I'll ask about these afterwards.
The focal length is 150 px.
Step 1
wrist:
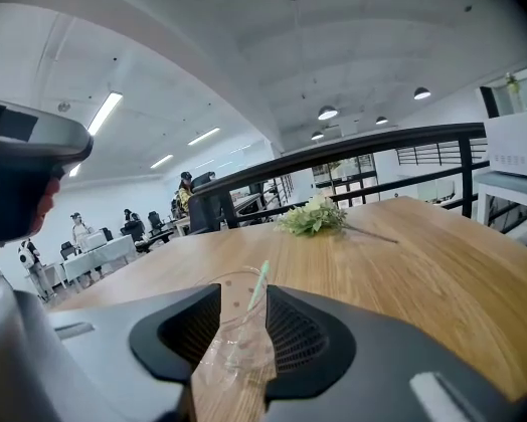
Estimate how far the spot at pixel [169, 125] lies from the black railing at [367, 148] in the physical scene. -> Approx. 17.9 feet
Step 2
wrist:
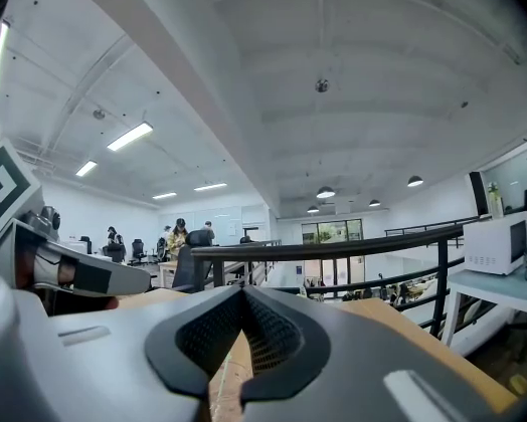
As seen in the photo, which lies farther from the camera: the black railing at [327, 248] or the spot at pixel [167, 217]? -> The spot at pixel [167, 217]
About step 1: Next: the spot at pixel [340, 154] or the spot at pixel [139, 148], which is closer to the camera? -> The spot at pixel [340, 154]
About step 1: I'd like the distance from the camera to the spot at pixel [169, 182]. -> Approx. 19.3 feet
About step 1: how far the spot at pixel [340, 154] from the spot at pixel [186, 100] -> Approx. 14.6 feet
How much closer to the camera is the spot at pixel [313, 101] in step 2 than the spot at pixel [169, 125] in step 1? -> 4.2 feet
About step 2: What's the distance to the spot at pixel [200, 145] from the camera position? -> Approx. 12.5 feet
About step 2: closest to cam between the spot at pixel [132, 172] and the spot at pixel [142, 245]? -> The spot at pixel [132, 172]
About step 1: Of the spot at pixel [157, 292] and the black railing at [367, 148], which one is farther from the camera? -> The black railing at [367, 148]
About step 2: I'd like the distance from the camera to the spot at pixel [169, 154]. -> Approx. 12.9 feet
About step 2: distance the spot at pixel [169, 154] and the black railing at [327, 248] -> Approx. 15.9 feet
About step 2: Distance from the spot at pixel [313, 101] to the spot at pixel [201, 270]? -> Approx. 11.5 feet
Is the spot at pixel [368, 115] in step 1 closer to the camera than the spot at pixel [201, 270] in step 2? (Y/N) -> N
